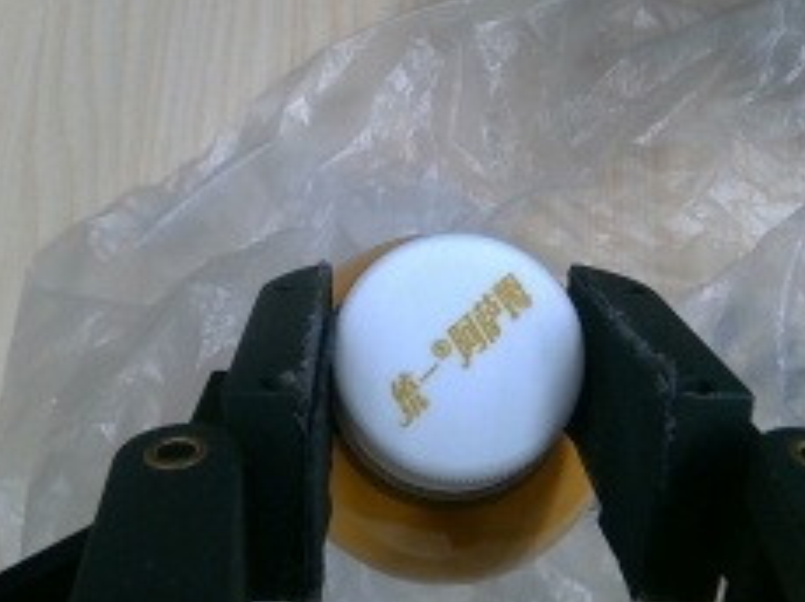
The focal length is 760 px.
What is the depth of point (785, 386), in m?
0.23
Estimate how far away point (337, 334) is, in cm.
9.5
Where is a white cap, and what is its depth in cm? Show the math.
Pixel: (460, 327)
Edges: (458, 236), (458, 495)
Apparent span = 495 − 236 = 259 px
True span ≈ 3.2 cm
Depth = focal length × true span ÷ apparent span = 760 × 3.2 ÷ 259 = 9.4 cm
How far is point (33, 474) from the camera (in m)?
0.25
